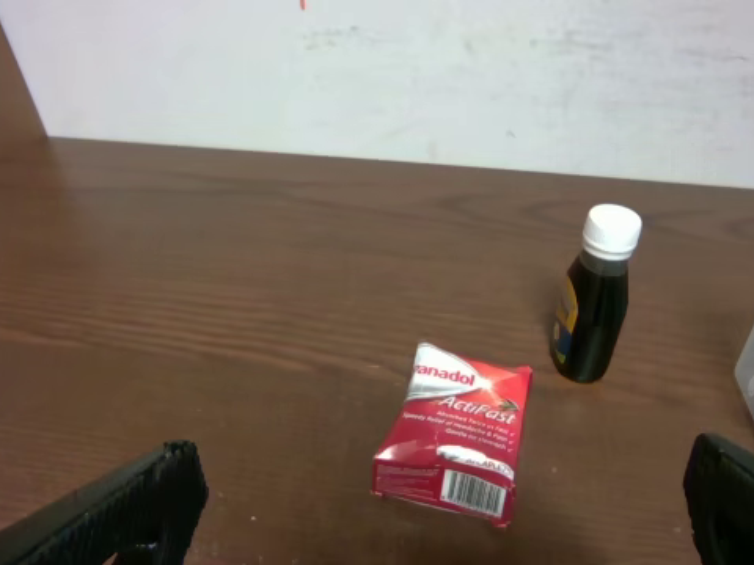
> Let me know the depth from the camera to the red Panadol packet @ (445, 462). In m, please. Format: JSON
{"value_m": 0.241}
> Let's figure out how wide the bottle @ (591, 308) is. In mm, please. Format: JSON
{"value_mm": 35}
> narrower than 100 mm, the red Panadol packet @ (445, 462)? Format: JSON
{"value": true}
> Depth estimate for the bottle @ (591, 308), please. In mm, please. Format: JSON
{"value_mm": 292}
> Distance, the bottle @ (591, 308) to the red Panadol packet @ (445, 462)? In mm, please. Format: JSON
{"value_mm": 121}
